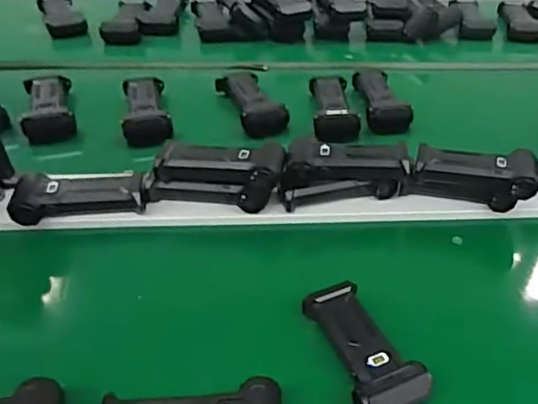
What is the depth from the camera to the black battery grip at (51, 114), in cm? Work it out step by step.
Opposite edges: (48, 76), (48, 145)
Actual span across the view ~ 11.0 cm
Span in pixels = 145 - 76 = 69 px
Focal length ~ 550 px
Distance from the camera = focal length * actual span / span in pixels = 550 * 11.0 / 69 = 87.7 cm
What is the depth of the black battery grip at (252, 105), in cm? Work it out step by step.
Opposite edges: (232, 71), (275, 136)
Actual span across the view ~ 13.1 cm
Span in pixels = sqrt((275 - 232)**2 + (136 - 71)**2) = 78 px
Distance from the camera = focal length * actual span / span in pixels = 550 * 13.1 / 78 = 92.4 cm
